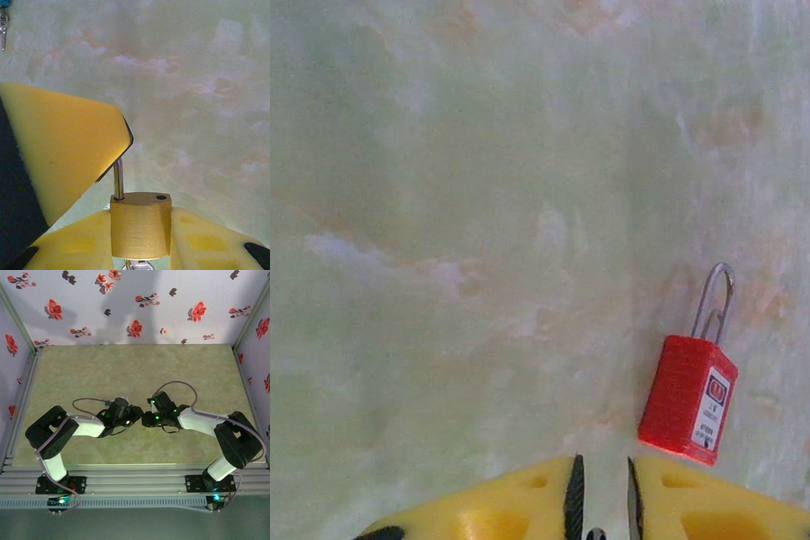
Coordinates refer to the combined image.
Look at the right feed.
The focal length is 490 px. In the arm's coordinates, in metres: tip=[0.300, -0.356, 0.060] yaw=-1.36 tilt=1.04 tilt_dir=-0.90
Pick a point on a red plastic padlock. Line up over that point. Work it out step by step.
Red plastic padlock: at (688, 396)
Going straight down, the gripper lands at: (459, 406)
Offset right in the image ≈ 0.094 m
Offset up in the image ≈ -0.018 m (measured in the arm's xy plane; from this camera angle, the point appears above the landing spot)
Image right, in the arm's axes = (cos(yaw), sin(yaw)) = (cos(-1.36), sin(-1.36)) = (0.209, -0.978)
Image up, in the arm's axes = (-sin(yaw), cos(yaw)) = (0.978, 0.209)
Move = offset right × image right + offset up × image up = 0.094 × (0.209, -0.978) + (-0.018) × (0.978, 0.209) = (0.002, -0.096) m
New position = tip + move = (0.300, -0.356) + (0.002, -0.096) = (0.302, -0.452) m
Distance to move = √(0.002² + (-0.096)²) = 0.096 m
Already lined up (within 0.02 m)? 0.096 ≥ 0.02, so no
